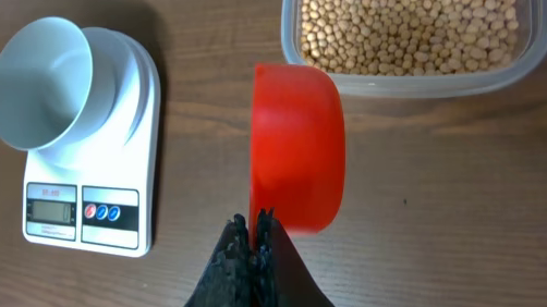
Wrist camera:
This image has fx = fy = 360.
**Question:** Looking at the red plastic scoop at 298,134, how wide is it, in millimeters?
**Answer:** roughly 30 millimeters

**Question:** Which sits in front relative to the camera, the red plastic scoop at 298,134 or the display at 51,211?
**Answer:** the red plastic scoop

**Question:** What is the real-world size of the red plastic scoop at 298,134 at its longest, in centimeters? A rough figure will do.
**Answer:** roughly 6 centimeters

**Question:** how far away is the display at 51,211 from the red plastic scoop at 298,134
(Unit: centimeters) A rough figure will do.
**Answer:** roughly 34 centimeters

